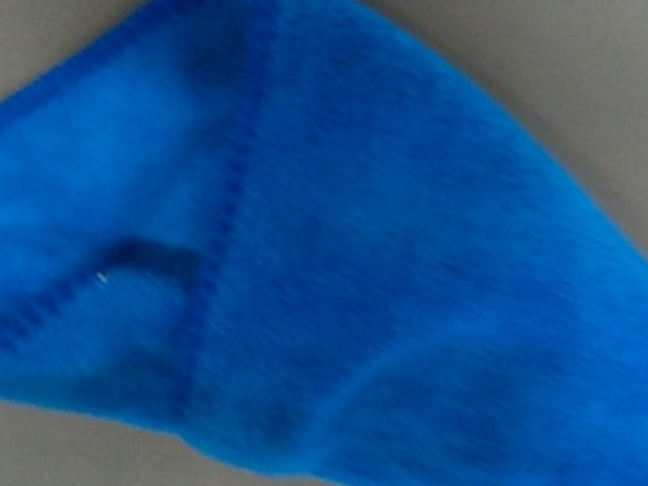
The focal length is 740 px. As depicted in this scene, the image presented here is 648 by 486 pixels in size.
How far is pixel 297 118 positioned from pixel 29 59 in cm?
6.2

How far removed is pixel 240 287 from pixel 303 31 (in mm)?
61

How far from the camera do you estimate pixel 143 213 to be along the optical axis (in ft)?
0.582

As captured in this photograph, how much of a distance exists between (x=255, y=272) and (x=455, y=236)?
48mm

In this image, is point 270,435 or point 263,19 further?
point 270,435

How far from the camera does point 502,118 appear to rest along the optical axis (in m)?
0.164

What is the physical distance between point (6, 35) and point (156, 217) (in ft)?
0.168

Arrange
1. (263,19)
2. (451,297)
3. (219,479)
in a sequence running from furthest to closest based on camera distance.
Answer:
(219,479), (451,297), (263,19)

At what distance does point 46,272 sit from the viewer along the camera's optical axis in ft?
0.604

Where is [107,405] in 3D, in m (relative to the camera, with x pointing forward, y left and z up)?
(0.192, 0.057, -0.043)

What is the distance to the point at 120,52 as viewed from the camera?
6.42 inches

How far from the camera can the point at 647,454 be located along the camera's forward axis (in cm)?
19.3

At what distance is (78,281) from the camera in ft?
0.606

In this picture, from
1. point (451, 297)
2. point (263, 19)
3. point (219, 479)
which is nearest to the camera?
point (263, 19)

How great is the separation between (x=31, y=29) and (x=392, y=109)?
81 mm

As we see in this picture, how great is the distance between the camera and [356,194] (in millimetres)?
170

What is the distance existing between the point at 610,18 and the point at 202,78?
0.293ft

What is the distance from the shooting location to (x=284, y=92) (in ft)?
0.530

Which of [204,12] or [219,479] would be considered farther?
[219,479]

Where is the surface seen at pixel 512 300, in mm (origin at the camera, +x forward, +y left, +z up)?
(176, -45, -14)

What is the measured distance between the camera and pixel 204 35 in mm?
161

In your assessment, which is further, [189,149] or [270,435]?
[270,435]

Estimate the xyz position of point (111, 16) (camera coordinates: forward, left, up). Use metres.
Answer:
(0.163, 0.046, 0.049)
